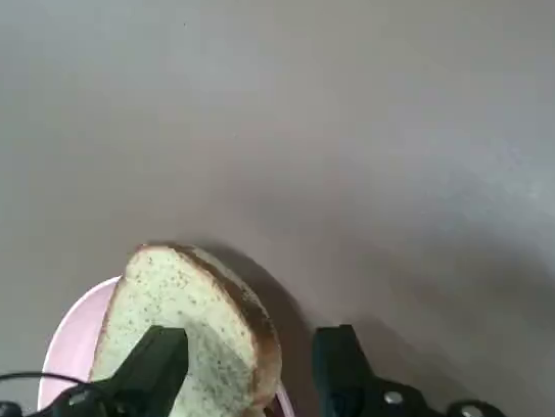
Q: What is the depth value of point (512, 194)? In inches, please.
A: Estimated at 6.8 in.
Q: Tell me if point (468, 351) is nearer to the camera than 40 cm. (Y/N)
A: Y
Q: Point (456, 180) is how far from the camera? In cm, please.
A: I'd estimate 18.5 cm.
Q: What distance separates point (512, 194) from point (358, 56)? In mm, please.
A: The distance is about 103 mm.
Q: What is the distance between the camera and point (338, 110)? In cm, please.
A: It's 21.4 cm away.
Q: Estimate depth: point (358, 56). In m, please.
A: Estimated at 0.212 m.
